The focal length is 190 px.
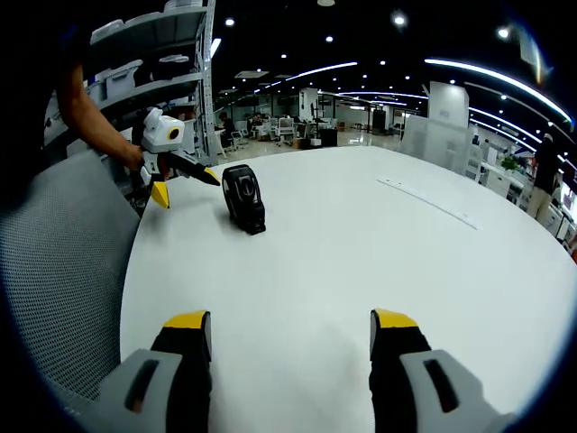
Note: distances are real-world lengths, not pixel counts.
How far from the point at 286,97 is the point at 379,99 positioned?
3.17 meters

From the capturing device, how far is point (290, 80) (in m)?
4.99

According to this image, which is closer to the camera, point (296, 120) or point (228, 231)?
point (228, 231)

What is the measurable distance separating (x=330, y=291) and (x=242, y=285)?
0.306 feet

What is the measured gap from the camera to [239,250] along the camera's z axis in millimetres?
244

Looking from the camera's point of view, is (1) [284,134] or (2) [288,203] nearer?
(2) [288,203]

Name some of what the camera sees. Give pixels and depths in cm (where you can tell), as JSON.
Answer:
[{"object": "distance", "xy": [244, 199], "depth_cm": 26.3}, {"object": "grey mesh chair", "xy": [63, 271]}]

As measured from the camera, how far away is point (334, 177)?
486 millimetres

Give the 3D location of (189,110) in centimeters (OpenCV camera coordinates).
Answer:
(-73.3, -79.8, 104.1)

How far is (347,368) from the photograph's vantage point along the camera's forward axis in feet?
0.38

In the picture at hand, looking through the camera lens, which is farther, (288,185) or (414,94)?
(414,94)

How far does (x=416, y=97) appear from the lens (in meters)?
4.23

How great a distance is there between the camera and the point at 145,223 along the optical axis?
30.8 centimetres

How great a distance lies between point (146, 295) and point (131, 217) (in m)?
0.23

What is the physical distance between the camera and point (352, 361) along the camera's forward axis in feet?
0.40

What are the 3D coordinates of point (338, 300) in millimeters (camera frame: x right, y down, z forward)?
(46, 78, 176)

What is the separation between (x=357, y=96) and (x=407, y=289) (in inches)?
272.18

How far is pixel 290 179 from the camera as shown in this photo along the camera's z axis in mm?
477
